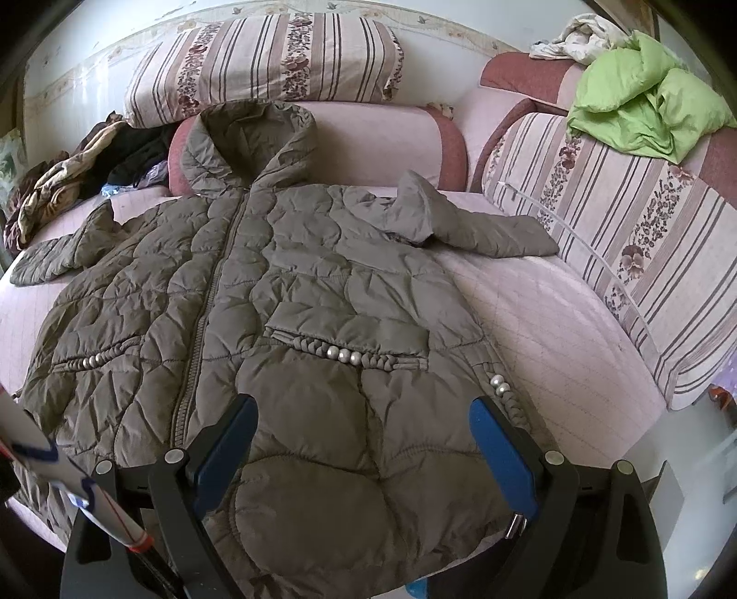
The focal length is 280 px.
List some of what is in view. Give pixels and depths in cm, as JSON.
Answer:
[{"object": "olive-brown quilted hooded coat", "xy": [323, 286], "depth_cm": 29.1}]

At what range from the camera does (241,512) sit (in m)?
0.12

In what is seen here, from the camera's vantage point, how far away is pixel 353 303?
0.28 metres

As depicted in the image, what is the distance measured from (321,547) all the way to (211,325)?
204mm

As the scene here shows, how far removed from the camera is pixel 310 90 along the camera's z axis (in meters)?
0.55

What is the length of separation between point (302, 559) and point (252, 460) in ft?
0.22

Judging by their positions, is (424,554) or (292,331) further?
(292,331)

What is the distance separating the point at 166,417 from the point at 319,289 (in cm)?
18.8

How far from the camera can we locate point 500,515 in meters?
0.14

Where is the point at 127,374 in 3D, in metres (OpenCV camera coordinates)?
(-0.198, 0.047, 0.174)

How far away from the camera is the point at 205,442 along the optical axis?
2.88 inches

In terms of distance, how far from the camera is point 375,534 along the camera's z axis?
0.13m

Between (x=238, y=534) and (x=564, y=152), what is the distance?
2.571 ft

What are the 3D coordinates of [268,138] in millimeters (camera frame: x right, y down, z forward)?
(-214, -401, 517)

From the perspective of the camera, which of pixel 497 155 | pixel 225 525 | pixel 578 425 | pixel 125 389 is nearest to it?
pixel 225 525

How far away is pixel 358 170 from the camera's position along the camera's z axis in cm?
63.9

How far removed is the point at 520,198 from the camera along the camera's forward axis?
0.59 meters

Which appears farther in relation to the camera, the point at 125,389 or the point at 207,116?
the point at 207,116
